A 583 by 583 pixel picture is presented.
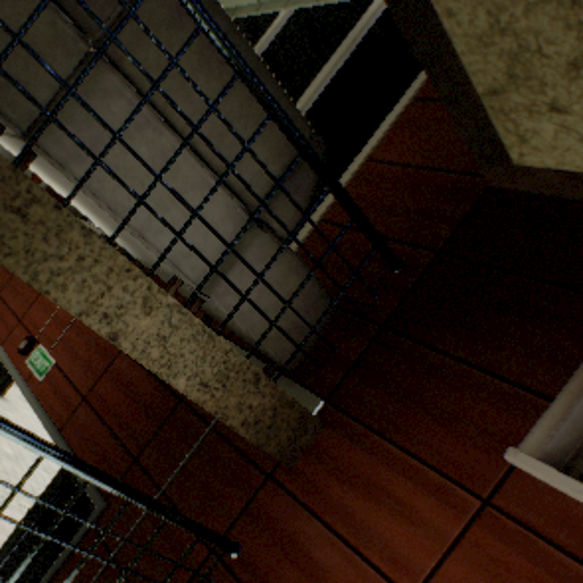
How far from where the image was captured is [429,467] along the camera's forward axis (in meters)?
2.89

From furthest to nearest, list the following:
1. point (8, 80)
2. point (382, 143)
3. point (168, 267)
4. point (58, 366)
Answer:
1. point (58, 366)
2. point (382, 143)
3. point (168, 267)
4. point (8, 80)

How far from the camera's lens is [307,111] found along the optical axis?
5604mm

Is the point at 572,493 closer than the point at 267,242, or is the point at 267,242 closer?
the point at 572,493

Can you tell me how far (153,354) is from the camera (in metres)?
2.58

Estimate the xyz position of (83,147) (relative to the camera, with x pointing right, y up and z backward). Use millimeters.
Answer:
(-825, 559, -2444)

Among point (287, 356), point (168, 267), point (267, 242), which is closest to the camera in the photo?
point (168, 267)

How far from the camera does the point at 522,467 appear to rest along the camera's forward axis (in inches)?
104

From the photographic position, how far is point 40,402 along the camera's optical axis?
508cm

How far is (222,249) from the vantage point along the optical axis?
121 inches

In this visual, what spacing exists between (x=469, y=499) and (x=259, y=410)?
98 centimetres

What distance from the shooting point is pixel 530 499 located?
102 inches

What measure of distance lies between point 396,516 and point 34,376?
379 cm

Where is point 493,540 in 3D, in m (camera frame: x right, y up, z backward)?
(0.77, -0.99, -2.57)

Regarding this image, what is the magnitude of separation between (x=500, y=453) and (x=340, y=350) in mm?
1064

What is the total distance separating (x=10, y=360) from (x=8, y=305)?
3.41 ft

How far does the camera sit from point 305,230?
4345 millimetres

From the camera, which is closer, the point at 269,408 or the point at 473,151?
the point at 269,408

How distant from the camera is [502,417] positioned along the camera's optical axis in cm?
286

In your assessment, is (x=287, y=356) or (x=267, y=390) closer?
(x=267, y=390)

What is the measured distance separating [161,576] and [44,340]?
3.07 meters

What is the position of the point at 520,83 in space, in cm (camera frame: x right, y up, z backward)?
(90, 82, -289)

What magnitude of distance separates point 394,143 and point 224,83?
1.79 meters
